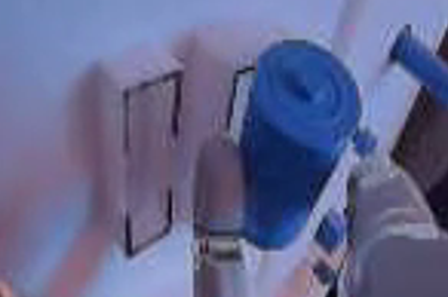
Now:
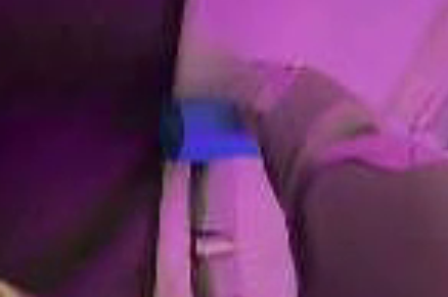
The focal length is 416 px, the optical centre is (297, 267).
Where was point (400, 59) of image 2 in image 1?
[58, 196]
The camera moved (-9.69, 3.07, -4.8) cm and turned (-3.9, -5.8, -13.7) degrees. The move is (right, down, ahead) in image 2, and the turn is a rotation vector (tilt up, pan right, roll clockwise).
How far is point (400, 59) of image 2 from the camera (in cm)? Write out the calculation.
Match in image 1: (58, 196)
Lens distortion: too large to triangulate
Depth by eye ≈ 16.5 cm
